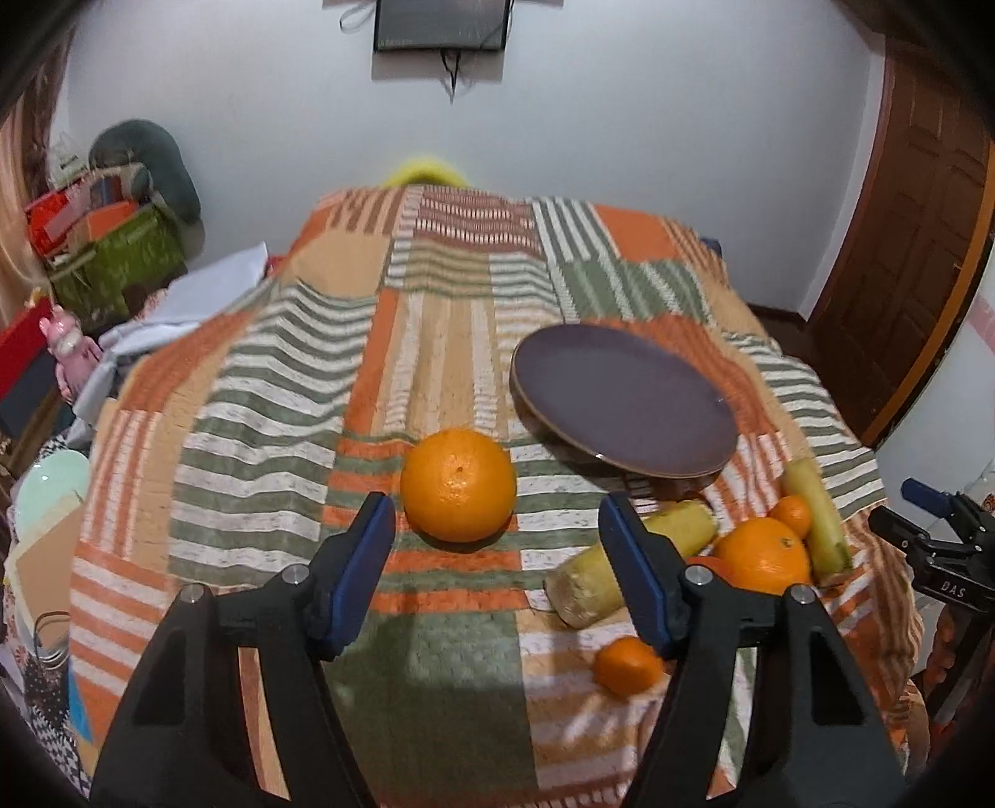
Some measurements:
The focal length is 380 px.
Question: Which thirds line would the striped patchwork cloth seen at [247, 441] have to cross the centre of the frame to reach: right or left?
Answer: right

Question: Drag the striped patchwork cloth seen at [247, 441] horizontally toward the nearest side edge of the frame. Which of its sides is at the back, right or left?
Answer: right

